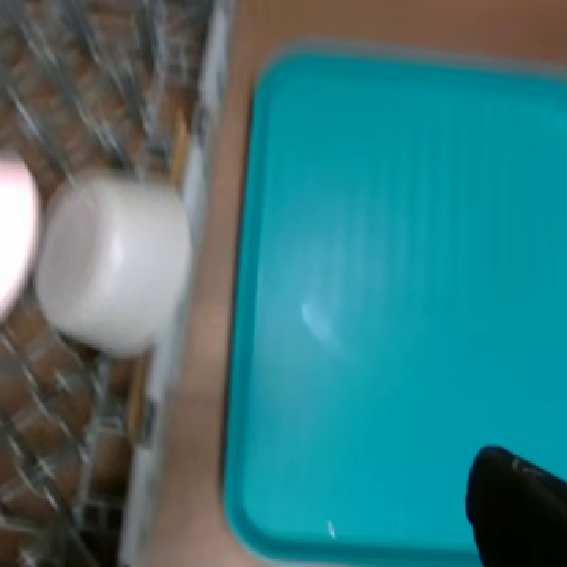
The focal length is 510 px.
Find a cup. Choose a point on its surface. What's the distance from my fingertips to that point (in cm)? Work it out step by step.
Where the fingertips would meet: pixel (219, 465), depth ≈ 9.5 cm
Cup: pixel (117, 241), depth ≈ 28.1 cm
Forward = object depth - fingertip depth = 28.1 - 9.5 = 18.6 cm
Right of the fingertips ≈ -5.8 cm
Down from the fingertips ≈ -5.7 cm
Total distance = sqrt(forward^2 + right^2 + down^2) = sqrt(18.6^2 + (-5.8)^2 + (-5.7)^2) = 20.3 cm
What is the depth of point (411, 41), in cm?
45.3
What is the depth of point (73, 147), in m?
0.412
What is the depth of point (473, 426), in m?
0.413
